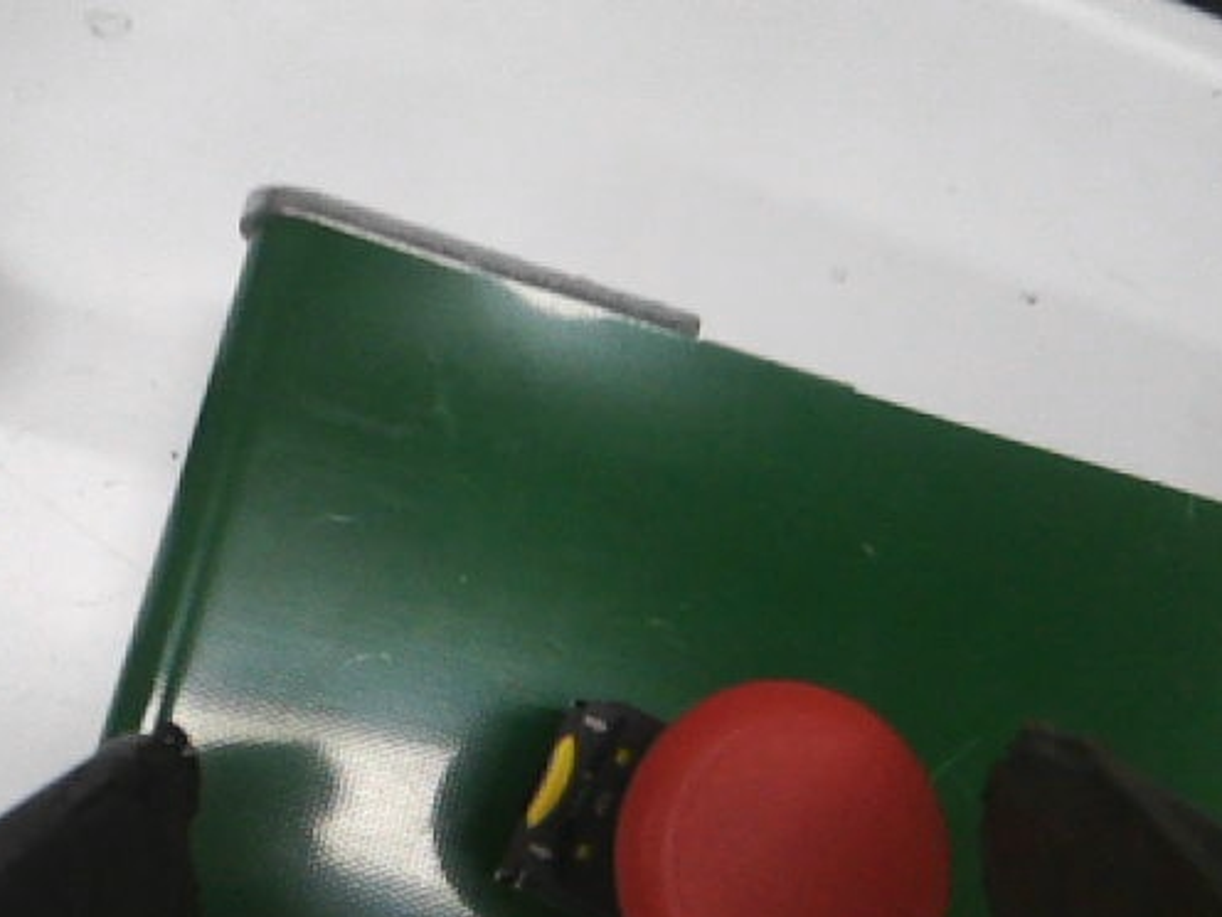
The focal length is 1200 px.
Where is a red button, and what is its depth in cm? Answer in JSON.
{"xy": [784, 849], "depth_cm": 12.8}
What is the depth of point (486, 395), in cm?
20.7
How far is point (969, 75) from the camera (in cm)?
33.2
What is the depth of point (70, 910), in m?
0.086
